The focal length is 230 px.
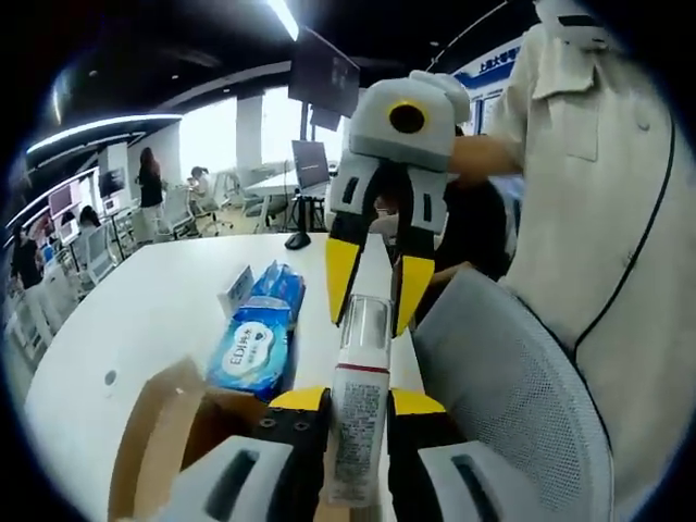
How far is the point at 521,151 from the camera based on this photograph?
237mm

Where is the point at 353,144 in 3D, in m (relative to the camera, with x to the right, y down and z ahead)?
(-0.004, -0.099, 0.142)

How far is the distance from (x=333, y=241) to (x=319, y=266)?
1.554 feet

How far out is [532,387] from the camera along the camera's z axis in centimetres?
18.9

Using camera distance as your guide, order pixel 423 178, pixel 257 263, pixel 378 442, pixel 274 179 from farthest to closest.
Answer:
1. pixel 274 179
2. pixel 257 263
3. pixel 423 178
4. pixel 378 442

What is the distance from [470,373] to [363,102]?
1.085 ft

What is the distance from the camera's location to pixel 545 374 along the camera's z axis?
17.9 centimetres

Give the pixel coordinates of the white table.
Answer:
(141, 294)

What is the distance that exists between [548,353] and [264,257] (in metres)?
0.689

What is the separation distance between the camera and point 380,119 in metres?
0.119

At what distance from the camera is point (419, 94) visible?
10.3 centimetres

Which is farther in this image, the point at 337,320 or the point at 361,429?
the point at 337,320

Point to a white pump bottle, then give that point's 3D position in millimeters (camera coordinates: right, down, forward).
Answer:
[359, 424], at (0, 64, 89)

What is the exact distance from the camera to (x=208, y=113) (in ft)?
9.288

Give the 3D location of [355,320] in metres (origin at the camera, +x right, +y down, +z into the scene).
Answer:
(-0.002, 0.020, 0.120)

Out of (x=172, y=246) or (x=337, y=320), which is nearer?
(x=337, y=320)

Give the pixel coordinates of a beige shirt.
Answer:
[610, 218]

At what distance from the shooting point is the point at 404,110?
0.112 m

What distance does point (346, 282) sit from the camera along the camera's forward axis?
12.5 cm

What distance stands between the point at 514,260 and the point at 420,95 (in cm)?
26.4

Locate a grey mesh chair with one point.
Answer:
(512, 402)
